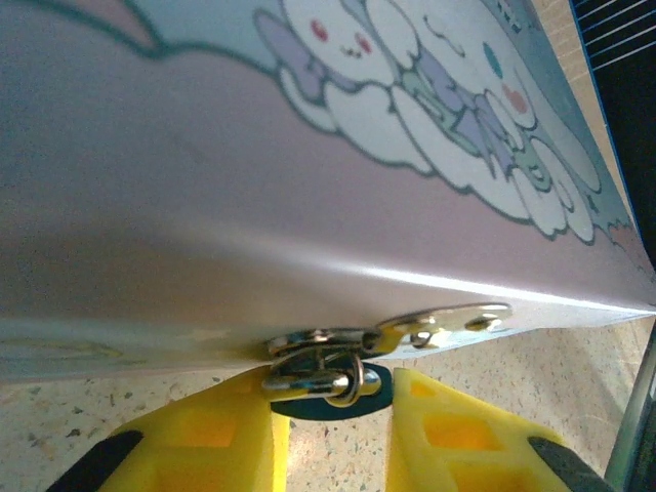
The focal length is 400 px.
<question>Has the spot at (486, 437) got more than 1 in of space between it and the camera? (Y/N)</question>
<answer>Y</answer>
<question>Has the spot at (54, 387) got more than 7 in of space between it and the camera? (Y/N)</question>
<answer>N</answer>
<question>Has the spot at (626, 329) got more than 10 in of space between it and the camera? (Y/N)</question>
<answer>Y</answer>
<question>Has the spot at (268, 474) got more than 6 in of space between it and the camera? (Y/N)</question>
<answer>N</answer>
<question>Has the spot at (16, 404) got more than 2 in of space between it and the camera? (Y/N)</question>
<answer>Y</answer>
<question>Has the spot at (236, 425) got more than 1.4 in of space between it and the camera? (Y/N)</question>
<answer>Y</answer>
